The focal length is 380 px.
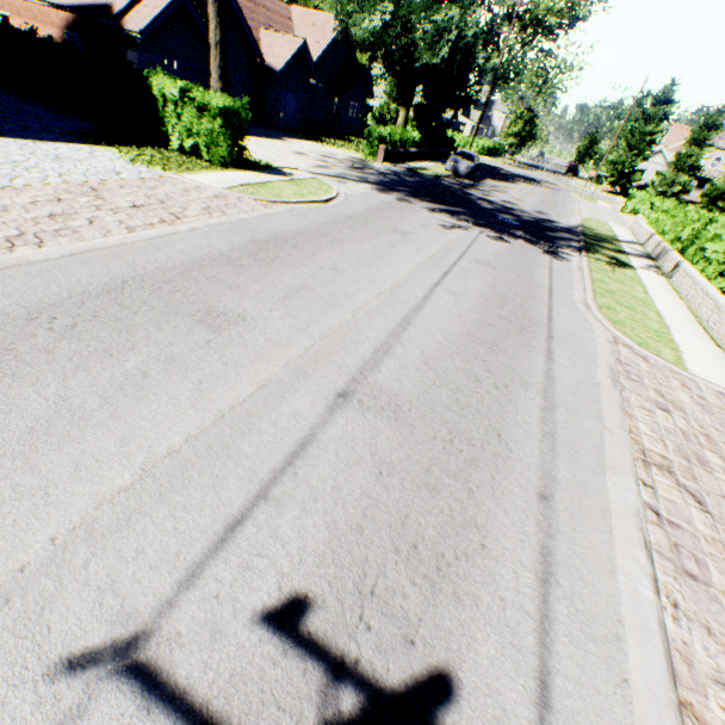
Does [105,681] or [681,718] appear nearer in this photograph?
[105,681]

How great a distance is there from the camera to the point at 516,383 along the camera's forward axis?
6293mm

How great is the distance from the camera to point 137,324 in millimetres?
5290

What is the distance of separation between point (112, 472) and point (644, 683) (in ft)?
15.7

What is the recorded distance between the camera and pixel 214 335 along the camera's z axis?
5496 mm

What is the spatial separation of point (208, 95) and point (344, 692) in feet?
50.1

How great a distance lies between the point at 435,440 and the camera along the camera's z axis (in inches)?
188

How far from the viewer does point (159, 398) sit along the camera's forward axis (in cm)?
431

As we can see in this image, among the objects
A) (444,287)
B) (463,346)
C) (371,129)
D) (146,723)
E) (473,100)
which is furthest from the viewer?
(473,100)

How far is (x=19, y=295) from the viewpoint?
5217 millimetres

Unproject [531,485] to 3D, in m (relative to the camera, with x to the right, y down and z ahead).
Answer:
(1.99, 1.45, 4.52)

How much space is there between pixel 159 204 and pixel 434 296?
22.7ft

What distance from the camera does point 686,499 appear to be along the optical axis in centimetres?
489

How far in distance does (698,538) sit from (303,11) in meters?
41.4

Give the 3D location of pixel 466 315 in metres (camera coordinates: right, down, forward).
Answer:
(2.21, -1.00, 8.04)

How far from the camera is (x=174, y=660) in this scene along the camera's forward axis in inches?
100

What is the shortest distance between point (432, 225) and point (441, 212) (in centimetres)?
272

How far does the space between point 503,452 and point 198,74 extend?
26384 mm

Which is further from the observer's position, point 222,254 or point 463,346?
point 222,254

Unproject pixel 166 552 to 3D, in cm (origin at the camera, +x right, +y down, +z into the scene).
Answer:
(-155, 150, 306)

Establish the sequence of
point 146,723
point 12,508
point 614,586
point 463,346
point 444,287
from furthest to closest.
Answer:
point 444,287
point 463,346
point 614,586
point 12,508
point 146,723

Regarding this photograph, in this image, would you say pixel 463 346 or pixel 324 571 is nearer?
pixel 324 571

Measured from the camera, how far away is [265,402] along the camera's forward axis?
183 inches
